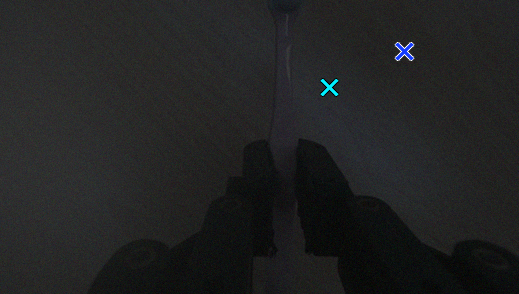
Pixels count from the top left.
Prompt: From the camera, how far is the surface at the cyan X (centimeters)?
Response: 16.2

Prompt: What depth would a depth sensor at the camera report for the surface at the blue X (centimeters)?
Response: 16.1

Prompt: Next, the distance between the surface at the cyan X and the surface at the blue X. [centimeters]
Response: 5.1

